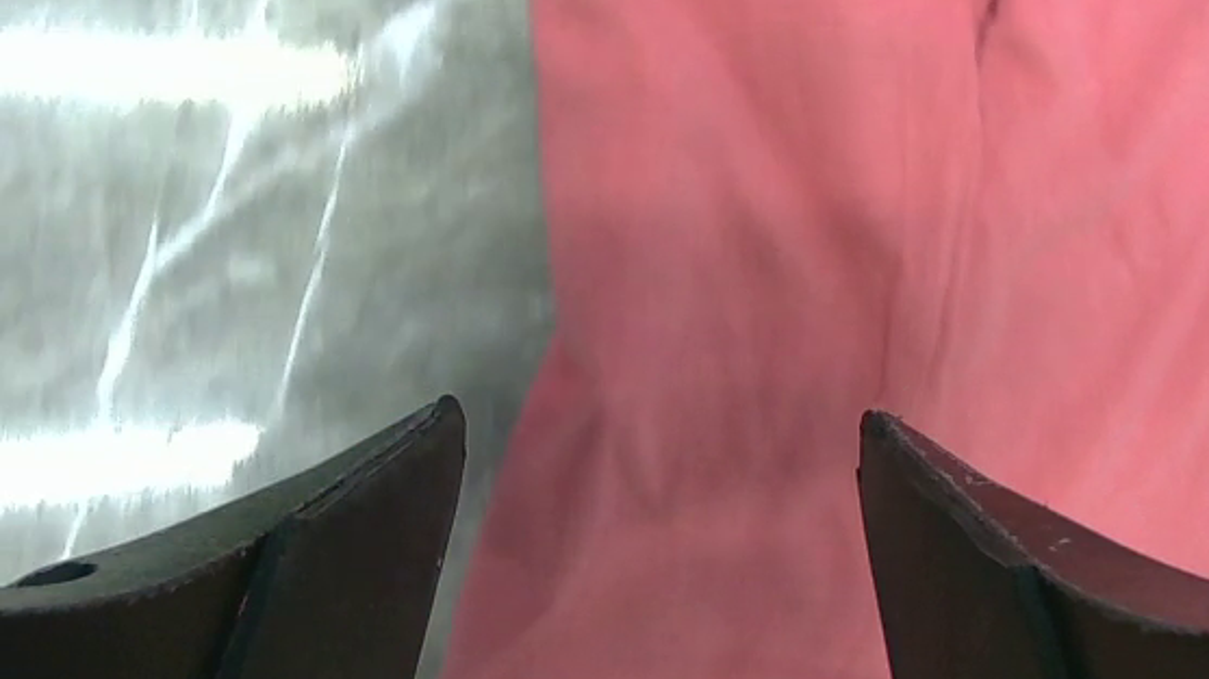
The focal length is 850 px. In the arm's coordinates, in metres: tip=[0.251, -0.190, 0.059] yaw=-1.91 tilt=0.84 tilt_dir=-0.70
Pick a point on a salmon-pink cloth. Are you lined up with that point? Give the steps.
Salmon-pink cloth: pixel (947, 103)
Where the gripper would land if it went straight down: (589, 380)
Error right in the image ≈ 0.093 m
Error up in the image ≈ 0.068 m
Image right, in the arm's axes = (cos(yaw), sin(yaw)) = (cos(-1.91), sin(-1.91)) = (-0.333, -0.943)
Image up, in the arm's axes = (-sin(yaw), cos(yaw)) = (0.943, -0.333)
Move = error right × image right + error up × image up = 0.093 × (-0.333, -0.943) + 0.068 × (0.943, -0.333) = (0.033, -0.110) m
Target = tip + move = (0.251, -0.190) + (0.033, -0.110) = (0.284, -0.300) m
Distance to move = √(0.033² + (-0.110)²) = 0.115 m
Lined up (within 0.02 m)? 0.115 ≥ 0.02, so no
